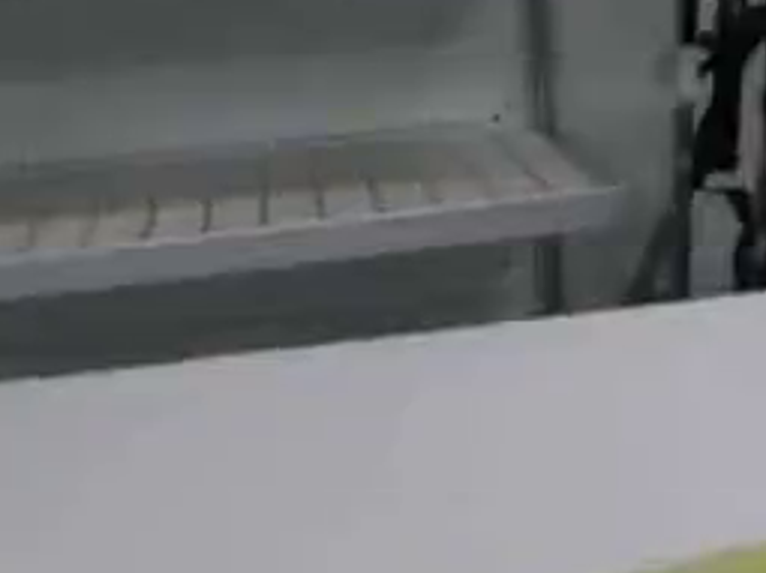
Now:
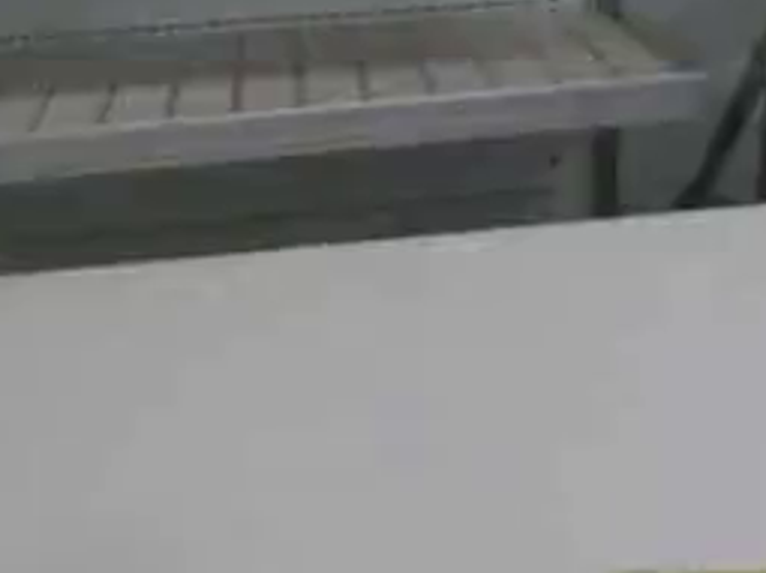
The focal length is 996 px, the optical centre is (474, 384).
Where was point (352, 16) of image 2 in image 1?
[315, 141]
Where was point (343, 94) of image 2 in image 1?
[303, 213]
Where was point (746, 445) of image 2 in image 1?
[570, 495]
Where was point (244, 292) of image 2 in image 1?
[195, 390]
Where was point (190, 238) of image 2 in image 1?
[170, 344]
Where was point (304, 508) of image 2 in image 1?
[228, 551]
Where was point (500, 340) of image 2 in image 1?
[394, 422]
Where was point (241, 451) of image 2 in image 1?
[183, 512]
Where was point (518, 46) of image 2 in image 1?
[461, 166]
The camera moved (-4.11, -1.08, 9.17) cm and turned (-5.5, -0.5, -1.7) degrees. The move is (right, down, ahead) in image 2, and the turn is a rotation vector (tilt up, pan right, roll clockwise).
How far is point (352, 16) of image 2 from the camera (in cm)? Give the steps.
In image 1: (315, 141)
Lens distortion: small
Without the rotation = (315, 141) rotated by (5.5, 0.5, 1.7) degrees = (328, 33)
Shift in x = 328 - 352 = -24 px
Pixels from centre = 328 - 474 = -146 px
Depth = (focal length * move right - pixels from centre * move ahead) / shift = (996 * (-4.11) - (-146) * 9.17) / (-24) = (-4093.56 - (-1338.82)) / (-24) = -2754.74 / (-24) = 114.8 cm
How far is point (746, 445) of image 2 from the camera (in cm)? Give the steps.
In image 1: (570, 495)
Lens distortion: small
Without the rotation = (570, 495) rotated by (5.5, 0.5, 1.7) degrees = (576, 402)
Shift in x = 576 - 746 = -170 px
Pixels from centre = 576 - 474 = 102 px
Depth = (focal length * move right - pixels from centre * move ahead) / shift = (996 * (-4.11) - 102 * 9.17) / (-170) = (-4093.56 - 935.34) / (-170) = -5028.9 / (-170) = 29.6 cm
